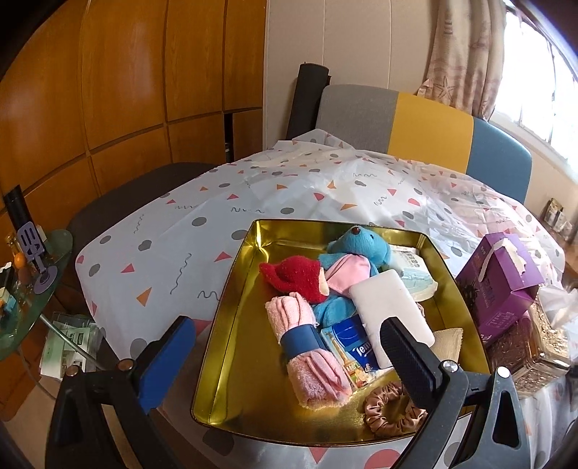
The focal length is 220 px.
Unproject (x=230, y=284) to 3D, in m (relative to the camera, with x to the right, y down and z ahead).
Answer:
(-0.061, 0.035, 0.233)

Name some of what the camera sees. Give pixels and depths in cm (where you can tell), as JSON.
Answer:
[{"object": "ornate gold box", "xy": [531, 354]}, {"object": "tissue pack", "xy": [349, 343], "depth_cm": 19.7}, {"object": "gold tray", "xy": [231, 325], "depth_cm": 23.9}, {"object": "pink rolled towel", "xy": [307, 346], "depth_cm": 18.4}, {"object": "blue plush toy", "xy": [361, 243], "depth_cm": 26.0}, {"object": "brown scrunchie", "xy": [390, 411], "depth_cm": 15.7}]

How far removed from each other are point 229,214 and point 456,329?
42.9 centimetres

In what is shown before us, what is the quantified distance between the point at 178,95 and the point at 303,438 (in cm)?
118.3

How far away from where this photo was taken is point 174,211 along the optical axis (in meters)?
0.454

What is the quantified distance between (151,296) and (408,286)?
343 millimetres

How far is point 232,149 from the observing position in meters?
1.215

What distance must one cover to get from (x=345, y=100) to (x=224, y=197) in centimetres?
83.3

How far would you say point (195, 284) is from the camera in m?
0.290

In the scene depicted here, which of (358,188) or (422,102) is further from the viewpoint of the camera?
(422,102)

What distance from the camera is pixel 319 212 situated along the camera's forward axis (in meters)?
0.435

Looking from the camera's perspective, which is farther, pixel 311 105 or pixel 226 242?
pixel 311 105

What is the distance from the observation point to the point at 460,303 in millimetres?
206

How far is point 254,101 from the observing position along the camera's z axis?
1202 mm

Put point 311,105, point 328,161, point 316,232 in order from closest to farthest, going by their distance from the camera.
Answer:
point 316,232 < point 328,161 < point 311,105

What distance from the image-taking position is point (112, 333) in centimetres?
21.9

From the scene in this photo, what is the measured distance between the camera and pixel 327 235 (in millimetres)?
338

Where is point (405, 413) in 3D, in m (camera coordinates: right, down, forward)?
(0.115, 0.157, 0.150)
